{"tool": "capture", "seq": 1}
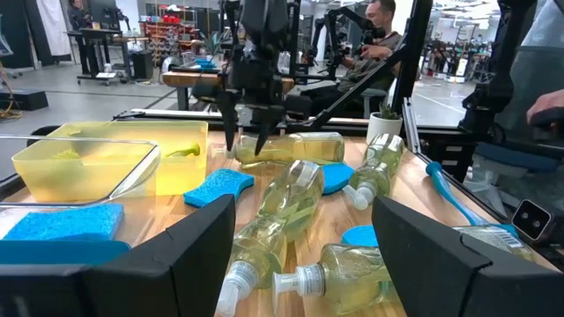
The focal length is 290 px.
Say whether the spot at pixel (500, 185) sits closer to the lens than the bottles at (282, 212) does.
No
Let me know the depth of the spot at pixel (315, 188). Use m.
0.433 m
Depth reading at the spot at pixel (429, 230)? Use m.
0.076 m
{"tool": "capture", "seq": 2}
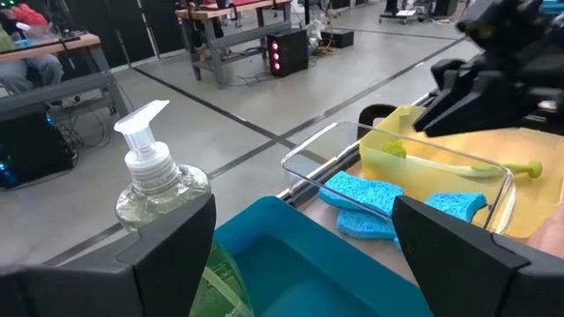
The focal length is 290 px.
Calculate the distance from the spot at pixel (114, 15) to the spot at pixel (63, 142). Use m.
2.646 m
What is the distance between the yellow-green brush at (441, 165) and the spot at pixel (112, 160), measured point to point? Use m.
2.566 m
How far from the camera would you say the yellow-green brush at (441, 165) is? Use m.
0.452 m
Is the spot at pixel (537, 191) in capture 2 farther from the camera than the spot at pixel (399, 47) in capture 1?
No
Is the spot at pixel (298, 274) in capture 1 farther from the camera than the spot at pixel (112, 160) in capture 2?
No
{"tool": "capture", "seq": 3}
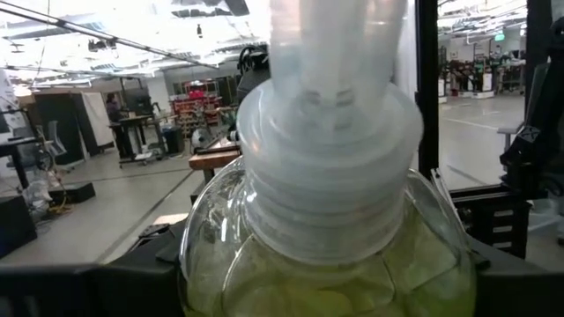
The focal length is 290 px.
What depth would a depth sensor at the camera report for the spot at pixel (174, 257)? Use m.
0.061 m
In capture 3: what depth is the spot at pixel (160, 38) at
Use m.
5.099 m
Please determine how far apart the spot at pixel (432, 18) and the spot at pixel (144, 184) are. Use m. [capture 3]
4.494 m
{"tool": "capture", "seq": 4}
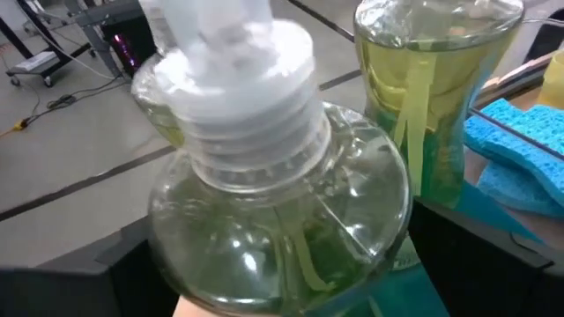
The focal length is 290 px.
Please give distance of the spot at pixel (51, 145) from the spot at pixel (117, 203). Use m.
1.021 m
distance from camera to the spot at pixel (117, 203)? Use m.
1.596 m
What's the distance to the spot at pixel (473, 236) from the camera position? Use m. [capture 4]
0.073 m
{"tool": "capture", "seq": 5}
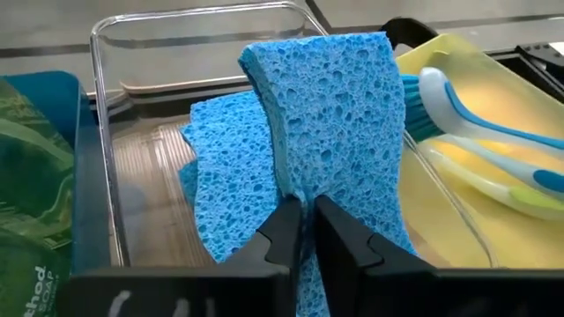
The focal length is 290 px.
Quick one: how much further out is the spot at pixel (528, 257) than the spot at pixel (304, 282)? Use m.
0.149 m
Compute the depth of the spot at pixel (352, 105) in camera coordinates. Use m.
0.111 m
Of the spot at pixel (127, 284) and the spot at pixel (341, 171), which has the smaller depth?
The spot at pixel (127, 284)
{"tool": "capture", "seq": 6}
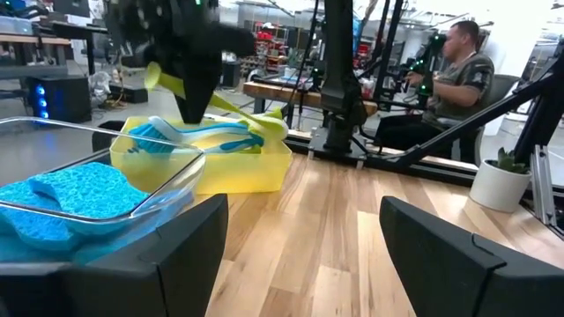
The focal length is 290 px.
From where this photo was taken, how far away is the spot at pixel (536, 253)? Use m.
0.395 m
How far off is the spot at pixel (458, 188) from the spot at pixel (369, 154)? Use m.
0.191 m
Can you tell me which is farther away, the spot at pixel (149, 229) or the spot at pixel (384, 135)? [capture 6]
The spot at pixel (384, 135)
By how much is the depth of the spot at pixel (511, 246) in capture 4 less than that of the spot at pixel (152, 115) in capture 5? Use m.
0.208 m
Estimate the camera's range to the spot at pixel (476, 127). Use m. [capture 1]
0.835 m
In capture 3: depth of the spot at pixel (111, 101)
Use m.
5.174 m
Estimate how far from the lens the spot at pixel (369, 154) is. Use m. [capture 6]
0.637 m
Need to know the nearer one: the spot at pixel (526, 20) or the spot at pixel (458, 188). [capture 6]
The spot at pixel (458, 188)
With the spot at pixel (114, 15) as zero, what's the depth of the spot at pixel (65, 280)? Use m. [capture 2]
-3.971 m
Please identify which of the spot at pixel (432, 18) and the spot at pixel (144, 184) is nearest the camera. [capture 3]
The spot at pixel (432, 18)
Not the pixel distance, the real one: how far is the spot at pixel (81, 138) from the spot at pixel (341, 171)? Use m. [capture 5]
0.163 m
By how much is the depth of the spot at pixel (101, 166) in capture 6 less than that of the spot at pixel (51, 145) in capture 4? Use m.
1.806 m
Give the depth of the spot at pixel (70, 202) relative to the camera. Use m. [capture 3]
3.808 m
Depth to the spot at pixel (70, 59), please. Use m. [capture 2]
2.451 m
